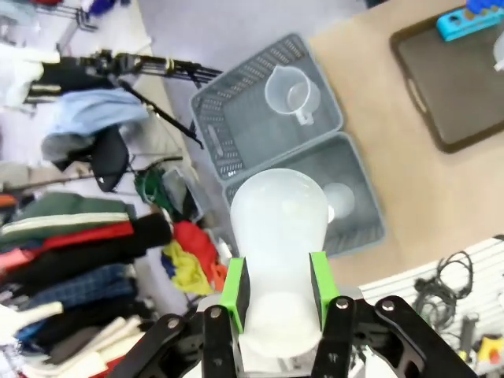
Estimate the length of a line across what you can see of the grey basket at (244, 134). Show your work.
Real size ≈ 31.6 cm
Opposite edges: (201, 132), (324, 78)
Size in the image = √((324 - 201)² + (132 - 78)²) = 134 px
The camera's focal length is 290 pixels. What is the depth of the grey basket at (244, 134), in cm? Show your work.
Depth = focal length · real size / size in the image = 290 · 31.6 / 134 = 68.4 cm
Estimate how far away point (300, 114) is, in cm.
55.5
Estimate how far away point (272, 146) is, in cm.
70.2
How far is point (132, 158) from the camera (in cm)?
178.6
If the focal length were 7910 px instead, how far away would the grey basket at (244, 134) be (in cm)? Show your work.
Depth = focal length · real size / size in the image = 7910 · 31.6 / 134 = 1865.3 cm
